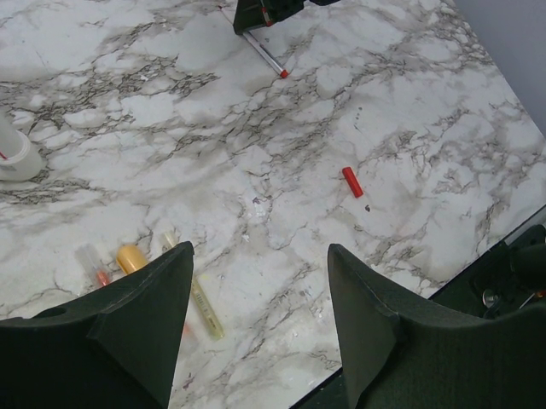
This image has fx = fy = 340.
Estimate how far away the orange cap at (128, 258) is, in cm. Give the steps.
Real size ≈ 2.4 cm
Edge pixels: (118, 265), (141, 251)
Size in the image = √((141 - 118)² + (265 - 251)²) = 27 px
Depth = focal length × real size / size in the image = 340 × 2.4 / 27 = 30.2 cm
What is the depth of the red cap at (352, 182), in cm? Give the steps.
Real size ≈ 4.2 cm
Edge pixels: (345, 167), (359, 196)
Size in the image = √((359 - 345)² + (196 - 167)²) = 32 px
Depth = focal length × real size / size in the image = 340 × 4.2 / 32 = 44.6 cm
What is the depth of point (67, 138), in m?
0.342
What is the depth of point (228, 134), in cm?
40.6
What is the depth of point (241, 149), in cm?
40.6
